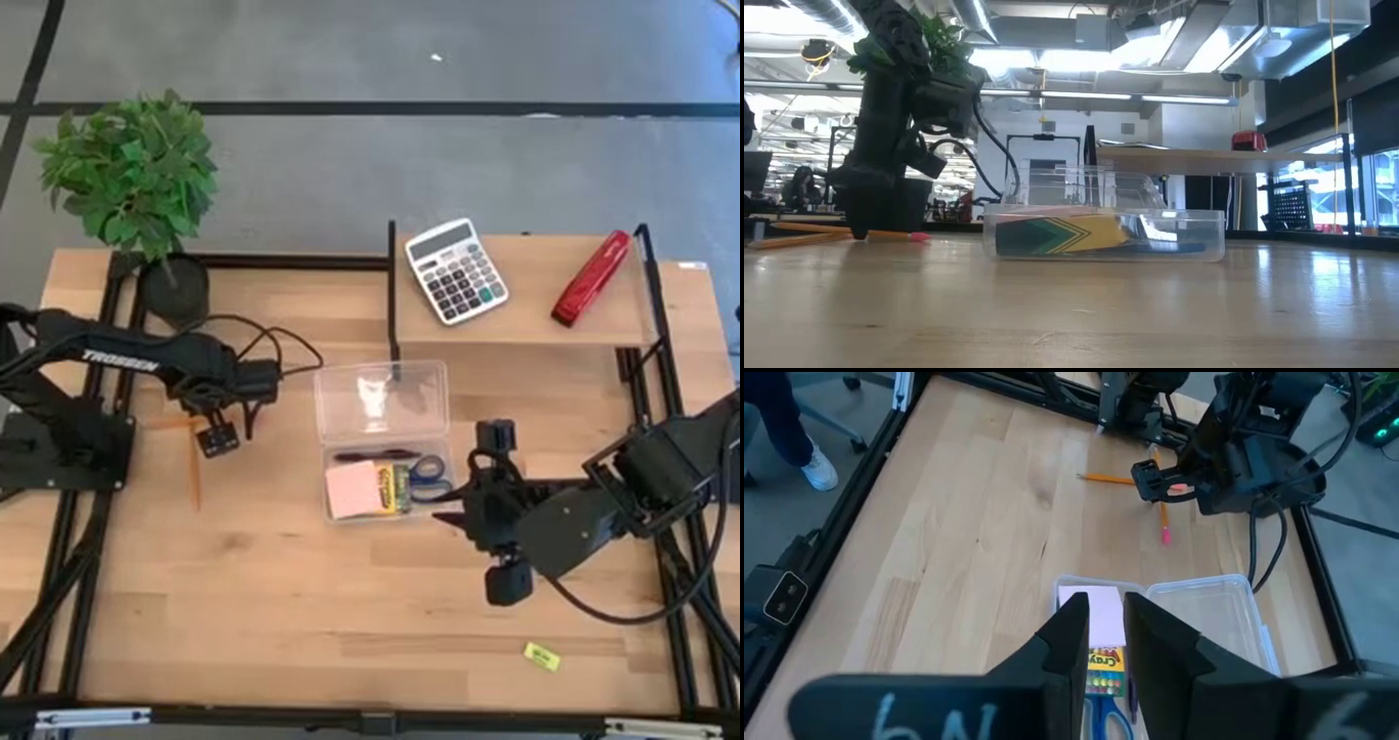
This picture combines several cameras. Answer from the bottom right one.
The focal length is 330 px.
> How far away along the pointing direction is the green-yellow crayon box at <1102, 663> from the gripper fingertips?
The green-yellow crayon box at <1102, 663> is 20.2 cm ahead.
